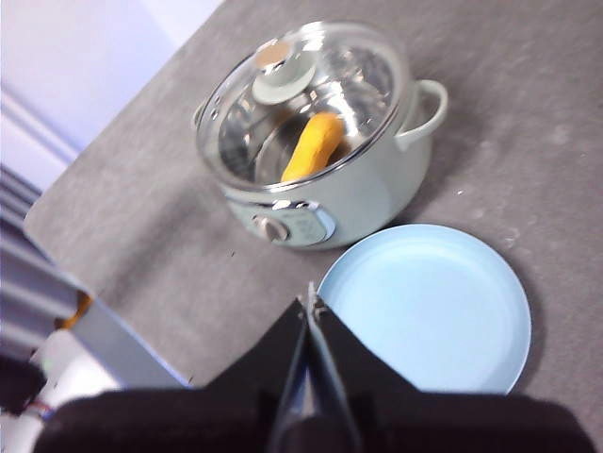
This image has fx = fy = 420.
If something struck the light-blue plate @ (426, 294) on its left as seen in the photo, would the light-blue plate @ (426, 294) move toward the middle or the edge of the frame? Format: JSON

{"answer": "the edge"}

To fix the centring error on the light-blue plate @ (426, 294), should the camera be rotated left or right? Format: JSON

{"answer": "right"}

